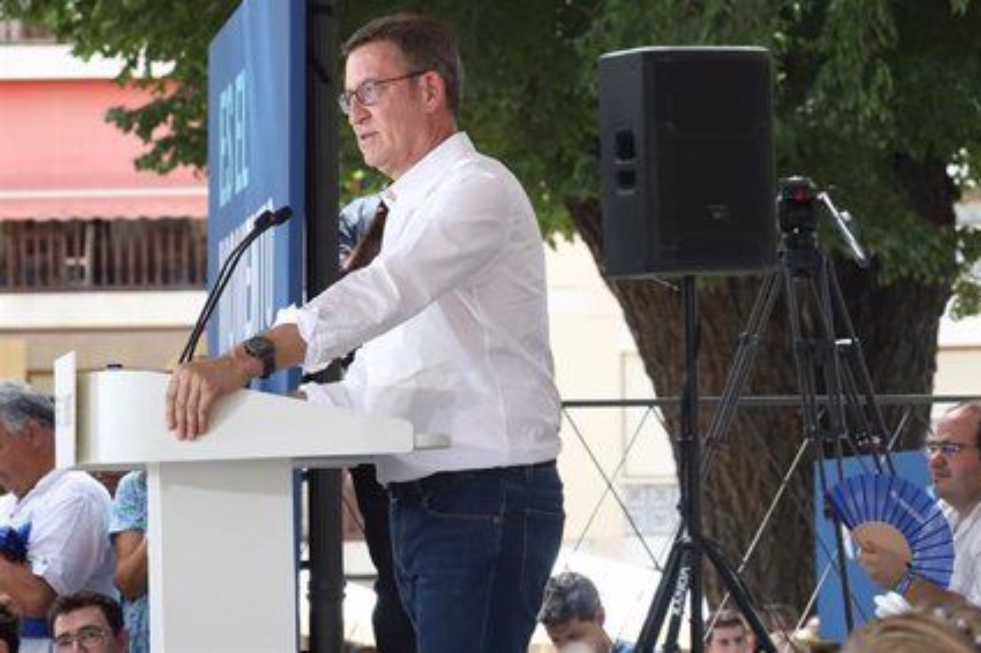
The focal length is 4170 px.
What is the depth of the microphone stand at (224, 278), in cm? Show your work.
Edges: (288, 206), (177, 363)
Actual span: about 34.1 cm
Apparent span = sqrt((288 - 177)^2 + (363 - 206)^2) = 192 px
Depth = focal length * actual span / apparent span = 4170 * 34.1 / 192 = 740.6 cm
